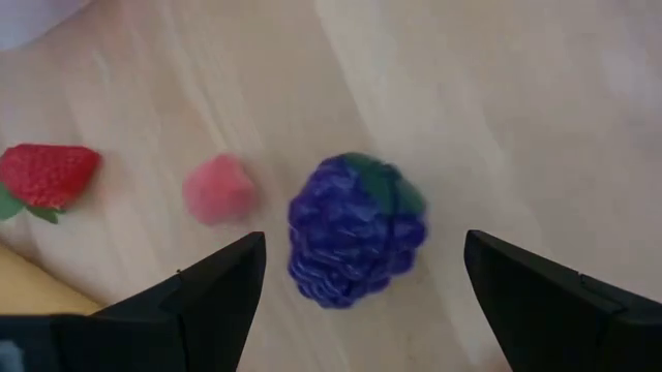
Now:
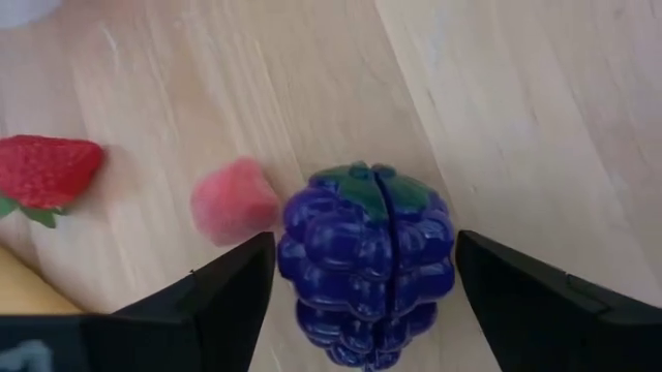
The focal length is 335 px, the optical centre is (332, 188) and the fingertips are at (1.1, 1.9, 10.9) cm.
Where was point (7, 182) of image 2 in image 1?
[17, 183]
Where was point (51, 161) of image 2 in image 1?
[54, 165]
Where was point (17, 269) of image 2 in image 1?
[17, 264]
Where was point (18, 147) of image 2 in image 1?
[24, 153]
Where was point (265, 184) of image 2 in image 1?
[242, 173]
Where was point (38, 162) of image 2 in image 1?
[43, 166]
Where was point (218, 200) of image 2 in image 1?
[205, 189]
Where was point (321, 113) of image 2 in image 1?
[284, 114]
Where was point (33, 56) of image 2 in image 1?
[29, 75]
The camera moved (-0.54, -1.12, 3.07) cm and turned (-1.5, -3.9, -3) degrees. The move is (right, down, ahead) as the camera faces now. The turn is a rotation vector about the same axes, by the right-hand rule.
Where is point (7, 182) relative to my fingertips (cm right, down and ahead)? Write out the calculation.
Same point in image 1: (17, 183)
Lens distortion: small
Without the rotation = (17, 183) rotated by (1.5, 3.9, 3) degrees = (58, 160)
Parallax in x = 58 - 7 = 51 px
Pixels from centre = 58 - 332 = -274 px
Depth = (focal length · move right - pixels from centre · move ahead) / parallax = (335 · (-0.54) - (-274) · 3.07) / 51 = (-180.9 - (-841.18)) / 51 = 660.28 / 51 = 12.9 cm
Right of the camera = (x - centre x) · depth / focal length = (7 - 332) · 12.9 / 335 = -12.5 cm
Down from the camera = (y - centre y) · depth / focal length = (182 - 188) · 12.9 / 335 = -0.2 cm
Offset = (right, down, depth) - fingertips = (-12.5, -0.2, 12.9) - (1.1, 1.9, 10.9) = (-13.6, -2.1, 2.0) cm
Between the fingers? no
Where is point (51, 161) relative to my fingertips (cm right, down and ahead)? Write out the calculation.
Same point in image 1: (54, 165)
Lens distortion: small
Without the rotation = (54, 165) rotated by (1.5, 3.9, 3) degrees = (92, 144)
Parallax in x = 92 - 51 = 41 px
Pixels from centre = 92 - 332 = -240 px
Depth = (focal length · move right - pixels from centre · move ahead) / parallax = (335 · (-0.54) - (-240) · 3.07) / 41 = (-180.9 - (-736.8)) / 41 = 555.9 / 41 = 13.6 cm
Right of the camera ≈ -11.6 cm
Down from the camera ≈ -1.1 cm
Offset = (right, down, depth) - fingertips = (-11.6, -1.1, 13.6) - (1.1, 1.9, 10.9) = (-12.7, -3.0, 2.7) cm
Between the fingers? no
